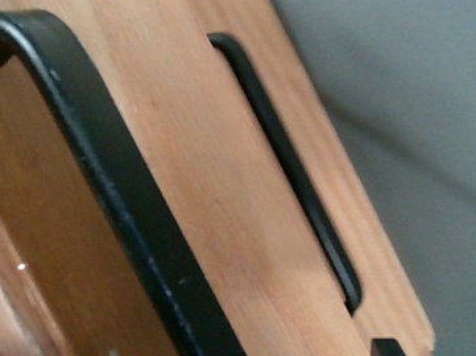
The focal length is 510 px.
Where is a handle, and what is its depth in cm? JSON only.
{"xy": [222, 41], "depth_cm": 25.8}
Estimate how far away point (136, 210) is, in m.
0.117
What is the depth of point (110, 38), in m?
0.193
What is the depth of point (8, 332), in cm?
13.9
